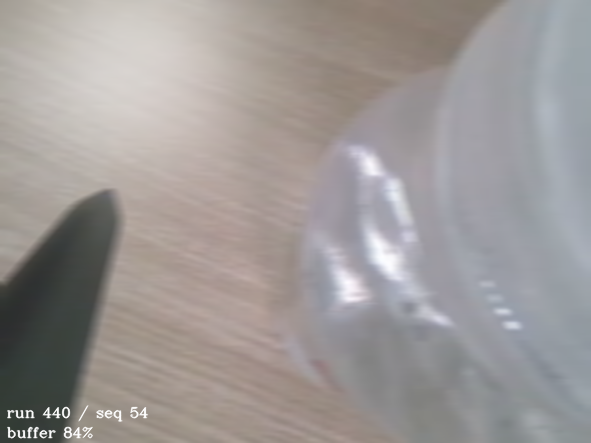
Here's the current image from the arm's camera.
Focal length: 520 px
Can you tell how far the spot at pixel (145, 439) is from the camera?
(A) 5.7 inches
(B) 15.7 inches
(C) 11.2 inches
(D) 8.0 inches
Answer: D
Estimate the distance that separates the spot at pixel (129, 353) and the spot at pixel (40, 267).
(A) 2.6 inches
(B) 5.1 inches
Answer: B
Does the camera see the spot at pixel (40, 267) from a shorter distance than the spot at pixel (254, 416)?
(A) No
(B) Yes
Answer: B
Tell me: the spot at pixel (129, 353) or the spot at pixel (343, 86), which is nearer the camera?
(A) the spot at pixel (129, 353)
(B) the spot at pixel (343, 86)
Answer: A
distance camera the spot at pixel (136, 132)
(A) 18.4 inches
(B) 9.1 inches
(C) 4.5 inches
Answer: B
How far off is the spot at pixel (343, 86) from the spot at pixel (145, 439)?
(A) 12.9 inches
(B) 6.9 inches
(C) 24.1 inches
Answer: B
